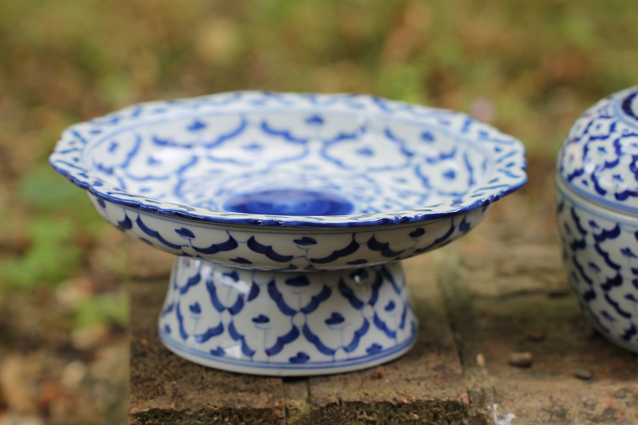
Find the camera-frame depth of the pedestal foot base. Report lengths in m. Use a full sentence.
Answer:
The distance from the camera to the pedestal foot base is 0.445 m.
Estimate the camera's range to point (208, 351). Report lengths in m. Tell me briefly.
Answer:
The photo places point (208, 351) at a depth of 0.455 m.
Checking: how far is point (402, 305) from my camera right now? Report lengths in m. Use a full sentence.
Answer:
Relative to the camera, point (402, 305) sits at a depth of 0.471 m.
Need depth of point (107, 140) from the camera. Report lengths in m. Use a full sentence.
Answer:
From the look of it, point (107, 140) is 0.488 m from the camera.
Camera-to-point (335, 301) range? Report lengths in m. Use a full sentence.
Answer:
From the look of it, point (335, 301) is 0.447 m from the camera.
